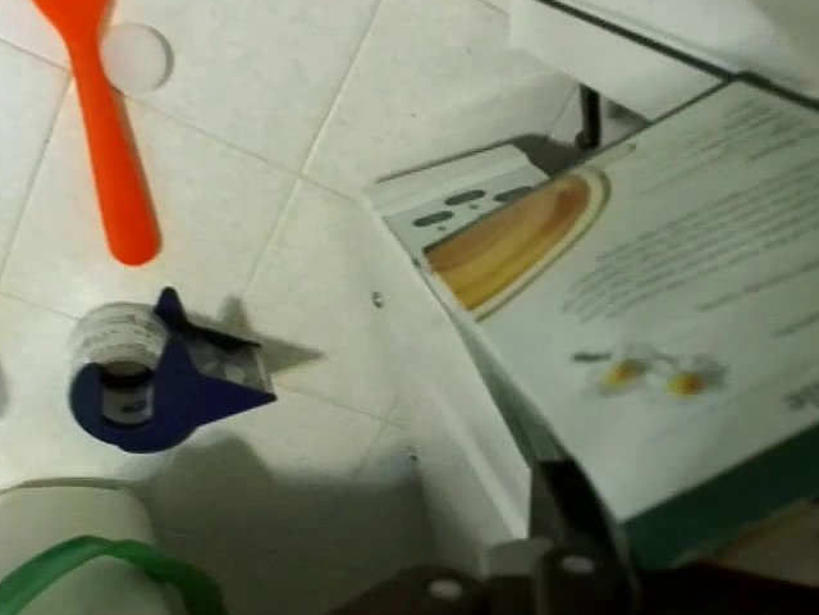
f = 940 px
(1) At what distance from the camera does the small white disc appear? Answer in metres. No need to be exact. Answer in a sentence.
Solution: That's 0.40 m.
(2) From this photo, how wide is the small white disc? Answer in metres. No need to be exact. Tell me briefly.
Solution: The small white disc: about 0.03 m.
